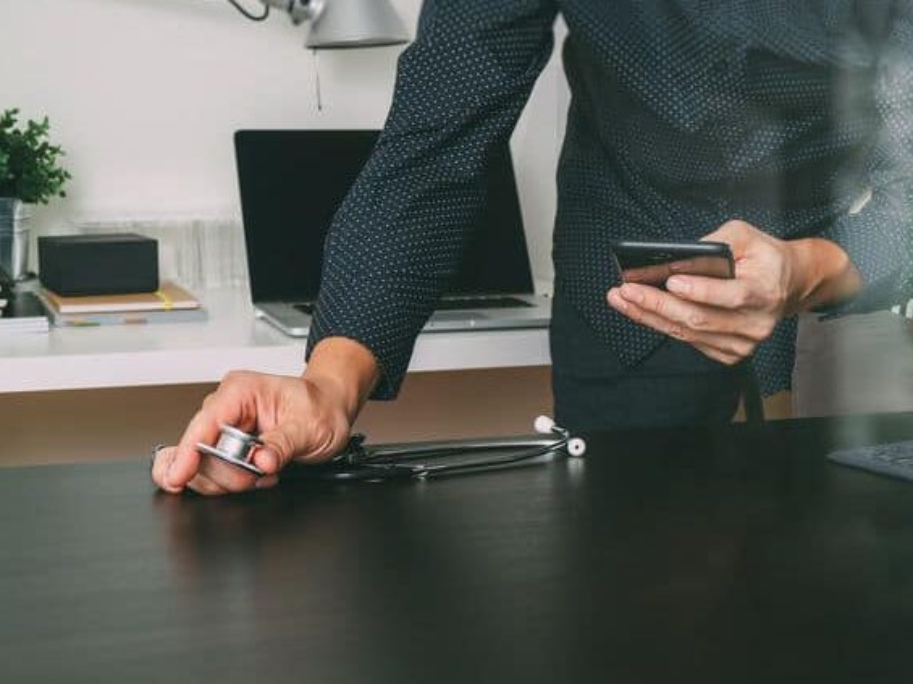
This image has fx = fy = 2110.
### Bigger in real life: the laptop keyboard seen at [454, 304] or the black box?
The bigger one is the laptop keyboard.

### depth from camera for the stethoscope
Roughly 1.5m from the viewpoint.

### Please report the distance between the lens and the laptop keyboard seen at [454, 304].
It's 2.4m away.

